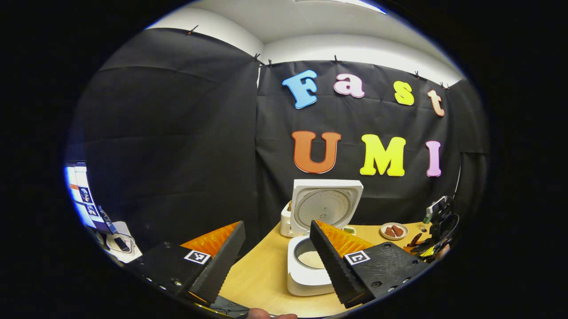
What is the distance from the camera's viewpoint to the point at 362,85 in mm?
730

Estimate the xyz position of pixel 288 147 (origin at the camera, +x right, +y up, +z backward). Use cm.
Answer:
(3.2, 9.3, -90.0)

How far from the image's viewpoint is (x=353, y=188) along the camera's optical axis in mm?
384

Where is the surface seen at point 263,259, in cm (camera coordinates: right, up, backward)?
(-7.2, -42.0, -40.0)

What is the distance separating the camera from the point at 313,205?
414 millimetres

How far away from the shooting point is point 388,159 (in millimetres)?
714

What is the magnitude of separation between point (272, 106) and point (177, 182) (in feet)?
2.548

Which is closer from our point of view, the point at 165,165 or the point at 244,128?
the point at 165,165

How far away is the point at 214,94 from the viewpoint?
615mm

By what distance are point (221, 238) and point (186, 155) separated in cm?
59.2

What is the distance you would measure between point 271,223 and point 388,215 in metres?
0.863

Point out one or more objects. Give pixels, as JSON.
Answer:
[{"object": "open cooker", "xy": [303, 276]}, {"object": "screen", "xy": [82, 195]}, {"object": "plate", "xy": [394, 230]}]

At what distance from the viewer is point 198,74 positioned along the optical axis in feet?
1.622

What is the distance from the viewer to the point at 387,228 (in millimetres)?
525

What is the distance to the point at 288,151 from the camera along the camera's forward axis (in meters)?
0.899

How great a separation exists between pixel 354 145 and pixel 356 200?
510 millimetres

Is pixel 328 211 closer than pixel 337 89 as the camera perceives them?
Yes

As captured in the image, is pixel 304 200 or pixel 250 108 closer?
pixel 304 200
